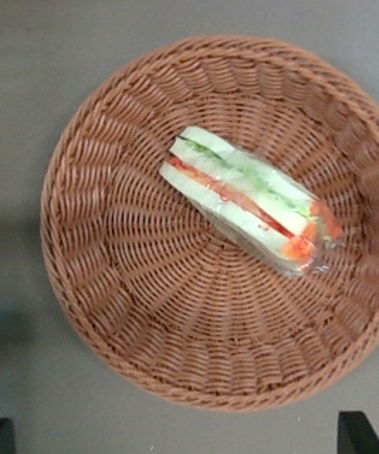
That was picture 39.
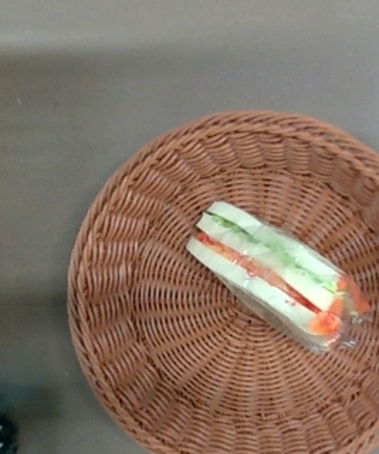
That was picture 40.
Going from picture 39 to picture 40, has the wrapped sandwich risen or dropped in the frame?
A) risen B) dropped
B

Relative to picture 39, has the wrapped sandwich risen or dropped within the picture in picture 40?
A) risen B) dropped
B

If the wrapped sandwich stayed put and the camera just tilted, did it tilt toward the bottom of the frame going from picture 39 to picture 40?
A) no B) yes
A

